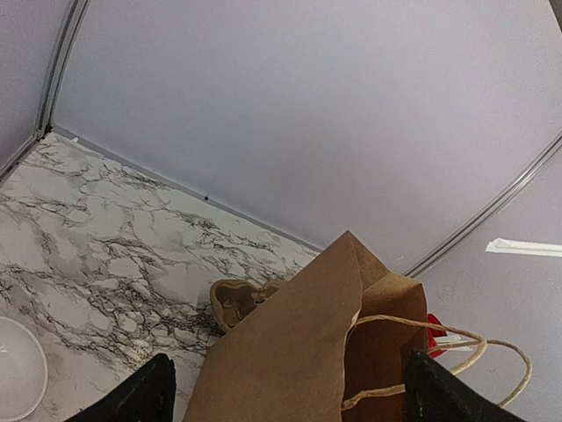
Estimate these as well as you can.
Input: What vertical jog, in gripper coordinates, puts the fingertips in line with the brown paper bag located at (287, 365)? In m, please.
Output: 0.105 down
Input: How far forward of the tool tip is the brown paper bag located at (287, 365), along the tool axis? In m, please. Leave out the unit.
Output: 0.081
